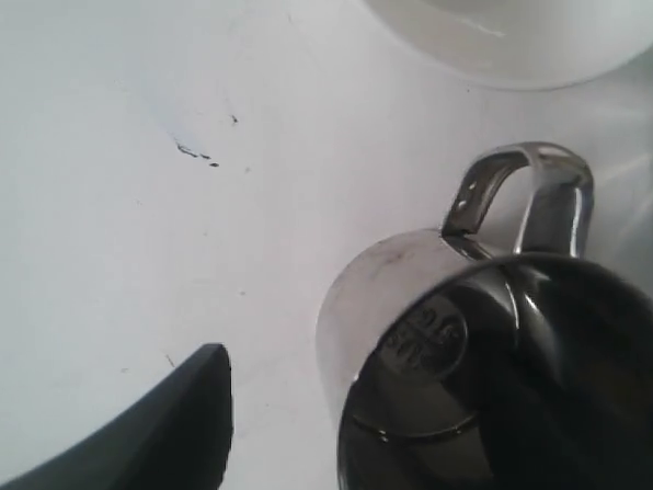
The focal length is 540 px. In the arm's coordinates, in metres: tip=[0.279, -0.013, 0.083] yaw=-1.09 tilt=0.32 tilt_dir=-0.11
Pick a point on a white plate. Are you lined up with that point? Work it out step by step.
White plate: at (510, 44)
Spot straight below the gripper: (318, 314)
Offset right in the picture ≈ 0.070 m
Offset up in the picture ≈ 0.095 m
Picture right, in the arm's axes = (cos(yaw), sin(yaw)) = (cos(-1.09), sin(-1.09)) = (0.462, -0.887)
Picture up, in the arm's axes = (-sin(yaw), cos(yaw)) = (0.887, 0.462)
Move = offset right × picture right + offset up × picture up = 0.070 × (0.462, -0.887) + 0.095 × (0.887, 0.462) = (0.117, -0.018) m
New position = tip + move = (0.279, -0.013) + (0.117, -0.018) = (0.396, -0.031) m
Distance to move = √(0.117² + (-0.018)²) = 0.118 m
Lined up (within 0.02 m)? 0.118 ≥ 0.02, so no
